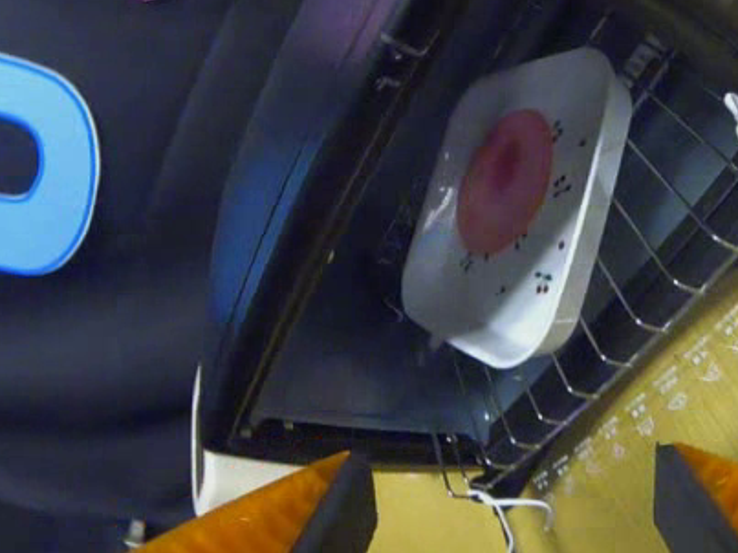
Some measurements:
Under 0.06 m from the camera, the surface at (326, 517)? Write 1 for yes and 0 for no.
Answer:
0
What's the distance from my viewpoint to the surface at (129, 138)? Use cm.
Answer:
The camera is 63.0 cm from the surface at (129, 138).
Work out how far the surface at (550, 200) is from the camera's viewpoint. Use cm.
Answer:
Estimated at 22.4 cm.
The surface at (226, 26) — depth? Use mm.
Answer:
The surface at (226, 26) sits about 570 mm away.
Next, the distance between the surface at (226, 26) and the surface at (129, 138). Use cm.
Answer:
My estimate is 17.9 cm.
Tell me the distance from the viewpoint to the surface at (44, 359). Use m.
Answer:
Somewhere near 0.781 m.
